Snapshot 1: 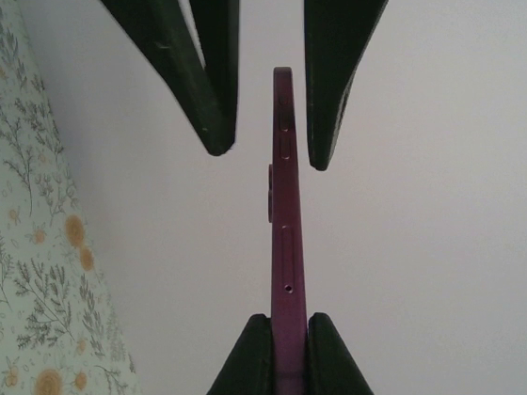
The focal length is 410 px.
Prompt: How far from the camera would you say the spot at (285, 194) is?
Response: 110 mm

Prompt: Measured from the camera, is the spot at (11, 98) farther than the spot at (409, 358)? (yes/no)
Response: no

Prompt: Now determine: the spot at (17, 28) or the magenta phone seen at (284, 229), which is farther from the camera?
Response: the spot at (17, 28)

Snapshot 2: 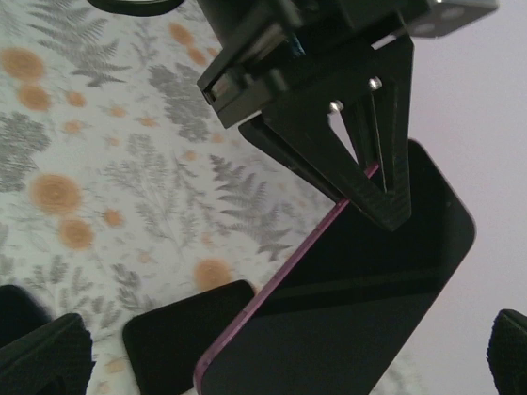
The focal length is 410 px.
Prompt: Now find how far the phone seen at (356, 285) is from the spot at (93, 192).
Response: 306 mm

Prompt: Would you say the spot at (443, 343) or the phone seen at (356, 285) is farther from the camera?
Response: the spot at (443, 343)

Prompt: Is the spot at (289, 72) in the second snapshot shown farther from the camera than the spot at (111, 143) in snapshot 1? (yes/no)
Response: no

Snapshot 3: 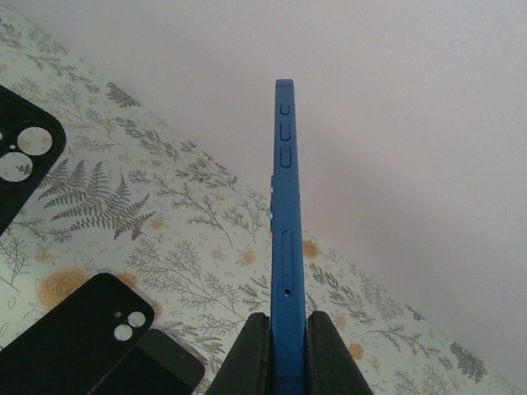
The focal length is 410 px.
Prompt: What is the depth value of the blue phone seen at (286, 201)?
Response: 113 mm

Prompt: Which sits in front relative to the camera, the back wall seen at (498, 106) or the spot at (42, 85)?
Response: the back wall seen at (498, 106)

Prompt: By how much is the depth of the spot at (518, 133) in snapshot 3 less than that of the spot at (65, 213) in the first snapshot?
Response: 142 mm

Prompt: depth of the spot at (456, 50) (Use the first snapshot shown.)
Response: 450 mm

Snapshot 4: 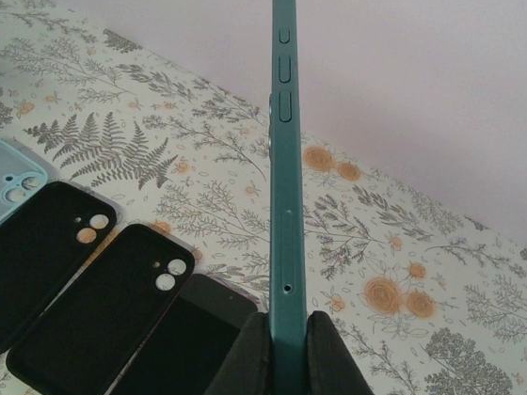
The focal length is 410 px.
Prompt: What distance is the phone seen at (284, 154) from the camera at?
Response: 103 mm

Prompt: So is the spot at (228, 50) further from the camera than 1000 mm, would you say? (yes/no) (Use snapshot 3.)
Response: no

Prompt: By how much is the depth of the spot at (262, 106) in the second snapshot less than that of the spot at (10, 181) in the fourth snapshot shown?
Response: 247 mm

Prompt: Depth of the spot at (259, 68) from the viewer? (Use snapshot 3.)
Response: 468 mm

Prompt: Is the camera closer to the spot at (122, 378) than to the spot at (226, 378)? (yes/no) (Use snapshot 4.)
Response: no

